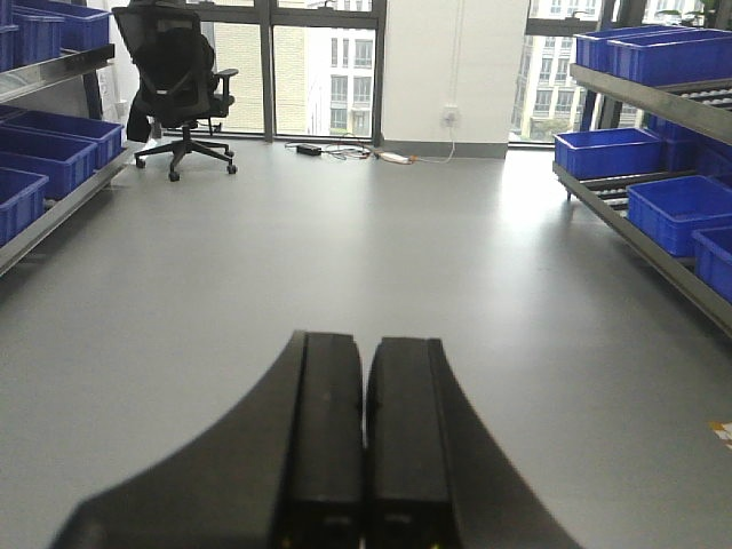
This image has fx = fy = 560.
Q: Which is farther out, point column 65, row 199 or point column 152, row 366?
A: point column 65, row 199
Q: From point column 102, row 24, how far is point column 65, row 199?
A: 0.96 meters
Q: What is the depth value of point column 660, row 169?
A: 2.92 meters
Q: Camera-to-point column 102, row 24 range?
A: 2.74 meters
